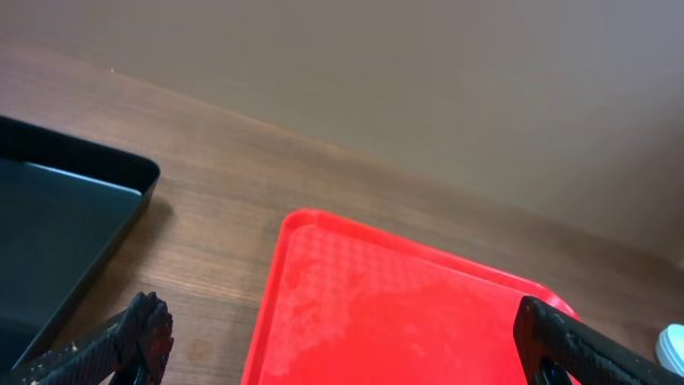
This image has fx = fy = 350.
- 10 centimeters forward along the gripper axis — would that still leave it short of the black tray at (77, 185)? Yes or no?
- yes
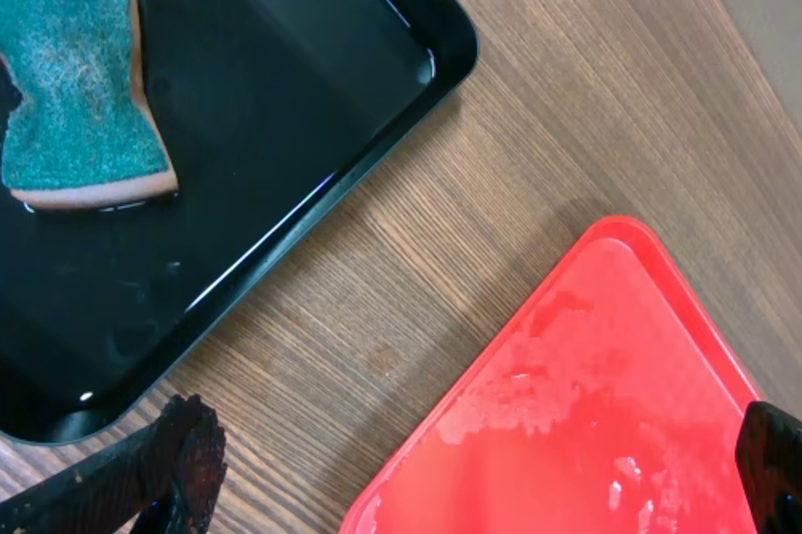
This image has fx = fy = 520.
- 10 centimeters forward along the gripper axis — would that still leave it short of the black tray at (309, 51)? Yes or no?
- yes
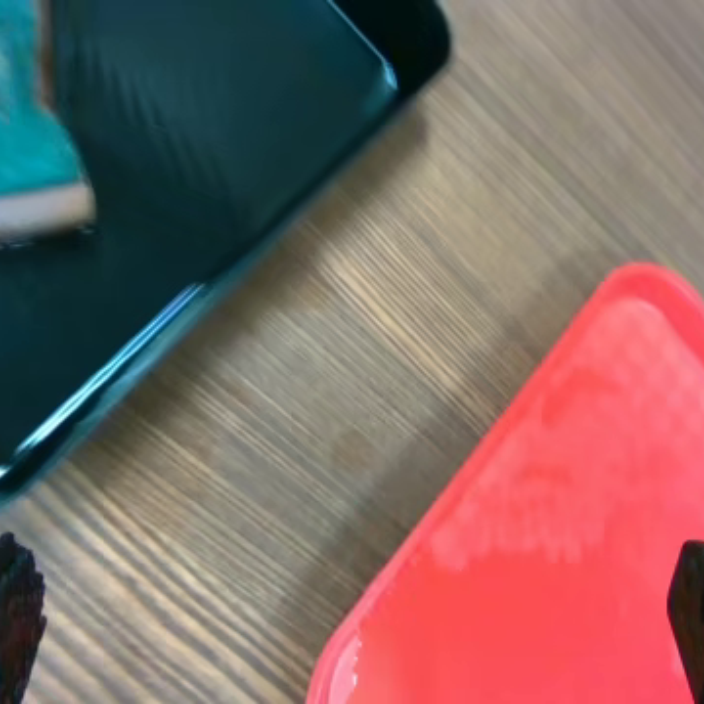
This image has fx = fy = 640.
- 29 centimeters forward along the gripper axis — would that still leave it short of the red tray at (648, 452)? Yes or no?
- no
